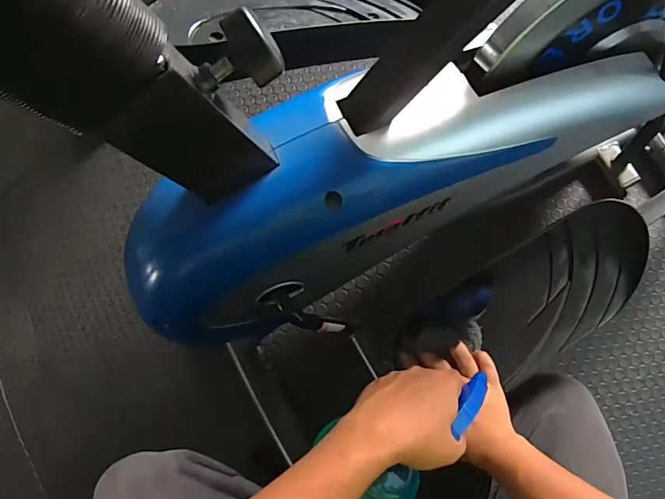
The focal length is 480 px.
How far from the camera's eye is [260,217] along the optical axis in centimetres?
37.9

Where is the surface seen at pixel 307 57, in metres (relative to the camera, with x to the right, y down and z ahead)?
(-0.027, -0.157, 0.376)

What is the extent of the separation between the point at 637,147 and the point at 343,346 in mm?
590

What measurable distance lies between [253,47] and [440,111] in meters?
0.182

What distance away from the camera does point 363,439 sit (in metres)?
0.289

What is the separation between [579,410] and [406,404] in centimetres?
31.7

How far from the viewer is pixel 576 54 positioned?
0.405 m

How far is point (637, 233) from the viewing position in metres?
0.509

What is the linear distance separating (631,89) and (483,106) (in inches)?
7.57

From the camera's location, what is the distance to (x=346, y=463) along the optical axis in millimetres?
274

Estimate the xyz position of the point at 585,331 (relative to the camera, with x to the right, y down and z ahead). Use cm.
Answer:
(30.0, 9.8, 51.3)

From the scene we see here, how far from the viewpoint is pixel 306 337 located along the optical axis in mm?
697

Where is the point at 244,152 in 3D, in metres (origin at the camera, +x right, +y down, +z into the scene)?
(-0.065, -0.068, 0.337)

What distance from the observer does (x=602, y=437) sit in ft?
1.571

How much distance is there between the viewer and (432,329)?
1.726 ft

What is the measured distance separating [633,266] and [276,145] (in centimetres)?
45.0

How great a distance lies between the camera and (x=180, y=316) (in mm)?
427

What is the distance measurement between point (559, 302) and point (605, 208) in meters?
0.133
